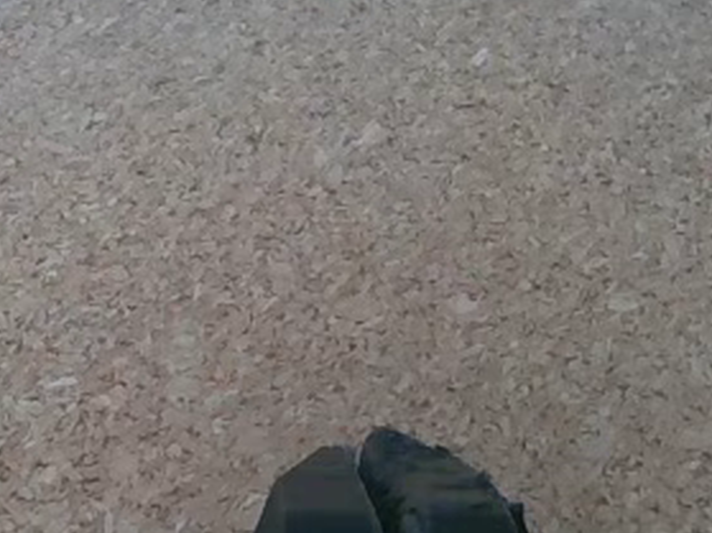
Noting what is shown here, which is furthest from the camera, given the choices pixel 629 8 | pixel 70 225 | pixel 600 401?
pixel 629 8

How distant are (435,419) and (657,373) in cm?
2.6

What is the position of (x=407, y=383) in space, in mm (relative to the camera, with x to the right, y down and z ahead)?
(6, 14, 115)

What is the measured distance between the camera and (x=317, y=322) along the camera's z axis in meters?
0.12

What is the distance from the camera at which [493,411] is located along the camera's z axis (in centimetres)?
11.2

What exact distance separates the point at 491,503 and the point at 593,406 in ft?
0.11

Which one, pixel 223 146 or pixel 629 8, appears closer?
pixel 223 146

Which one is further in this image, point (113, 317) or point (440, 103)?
point (440, 103)

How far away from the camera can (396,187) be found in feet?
0.46

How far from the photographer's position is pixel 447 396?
0.11 metres

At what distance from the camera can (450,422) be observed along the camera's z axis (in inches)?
4.38

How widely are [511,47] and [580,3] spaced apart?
1.7 centimetres

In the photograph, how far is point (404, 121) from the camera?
15.0cm

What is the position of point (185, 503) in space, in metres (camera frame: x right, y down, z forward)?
(-0.018, 0.025, 0.104)

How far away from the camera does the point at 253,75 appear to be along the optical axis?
0.524 feet

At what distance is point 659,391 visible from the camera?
0.11 meters

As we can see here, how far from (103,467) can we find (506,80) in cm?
8.6

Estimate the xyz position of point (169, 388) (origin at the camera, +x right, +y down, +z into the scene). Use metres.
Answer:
(-0.022, 0.014, 0.115)

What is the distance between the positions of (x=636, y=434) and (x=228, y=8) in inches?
4.06

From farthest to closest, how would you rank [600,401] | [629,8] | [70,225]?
[629,8]
[70,225]
[600,401]

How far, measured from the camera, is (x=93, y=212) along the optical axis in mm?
138

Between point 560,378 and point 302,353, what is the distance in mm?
30

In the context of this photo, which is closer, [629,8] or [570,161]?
[570,161]
